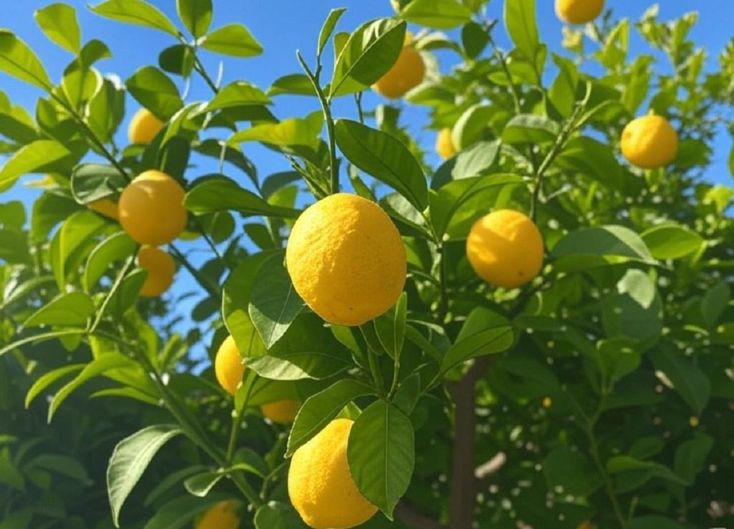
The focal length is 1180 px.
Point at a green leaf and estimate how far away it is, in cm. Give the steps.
Location: (381, 455)
Opposite edges: (380, 400), (388, 517)
Apparent size = √((388 - 380)² + (517 - 400)²) = 117 px
Real size ≈ 6.7 cm
Distance from the camera = focal length · real size / apparent size = 1180 · 6.7 / 117 = 67.6 cm
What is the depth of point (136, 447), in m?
0.88
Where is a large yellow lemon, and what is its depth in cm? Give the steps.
Location: (345, 259)
Opposite edges: (326, 198), (366, 321)
Apparent size = √((366 - 326)² + (321 - 198)²) = 129 px
Real size ≈ 7.1 cm
Distance from the camera = focal length · real size / apparent size = 1180 · 7.1 / 129 = 64.9 cm
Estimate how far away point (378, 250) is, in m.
0.65
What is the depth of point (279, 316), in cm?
69.9
